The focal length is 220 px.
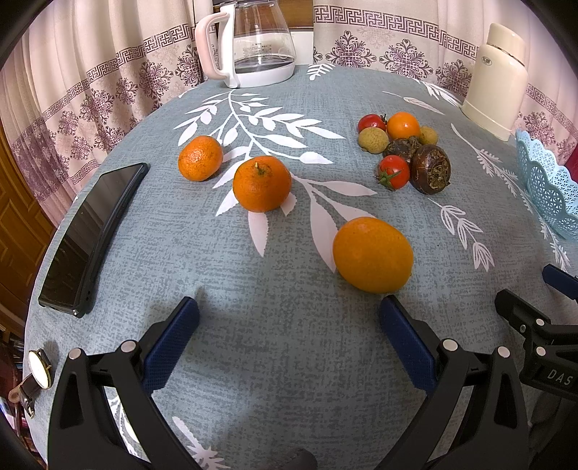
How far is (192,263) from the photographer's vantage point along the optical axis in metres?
0.127

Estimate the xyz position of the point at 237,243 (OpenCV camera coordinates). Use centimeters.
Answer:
(-3.1, 0.4, 13.5)

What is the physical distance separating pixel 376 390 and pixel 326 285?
0.204 feet

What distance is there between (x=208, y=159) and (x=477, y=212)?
0.232m

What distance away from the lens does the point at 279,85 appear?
316mm

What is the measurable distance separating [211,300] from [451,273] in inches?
5.78

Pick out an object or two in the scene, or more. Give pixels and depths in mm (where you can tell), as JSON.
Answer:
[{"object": "cream flask", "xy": [497, 76]}, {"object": "smooth orange", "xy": [373, 254], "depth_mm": 95}, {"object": "small orange", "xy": [403, 125], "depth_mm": 175}, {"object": "black phone", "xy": [92, 235]}, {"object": "wristwatch", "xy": [38, 372]}, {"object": "glass kettle", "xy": [249, 43]}]

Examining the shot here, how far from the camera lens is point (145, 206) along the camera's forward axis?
0.524 ft

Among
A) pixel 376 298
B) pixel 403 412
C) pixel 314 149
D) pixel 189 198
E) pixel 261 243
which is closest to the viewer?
pixel 403 412

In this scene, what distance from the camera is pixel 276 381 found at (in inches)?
3.42

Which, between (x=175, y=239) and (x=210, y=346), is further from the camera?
(x=175, y=239)

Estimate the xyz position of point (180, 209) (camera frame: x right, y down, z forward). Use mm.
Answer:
(-81, -21, 155)

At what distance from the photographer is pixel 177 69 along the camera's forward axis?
1.405 ft

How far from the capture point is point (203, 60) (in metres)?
0.259

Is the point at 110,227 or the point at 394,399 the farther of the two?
the point at 110,227

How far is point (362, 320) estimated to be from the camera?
0.103m

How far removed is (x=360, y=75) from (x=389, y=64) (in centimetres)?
17.0

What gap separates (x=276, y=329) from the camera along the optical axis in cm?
10.3
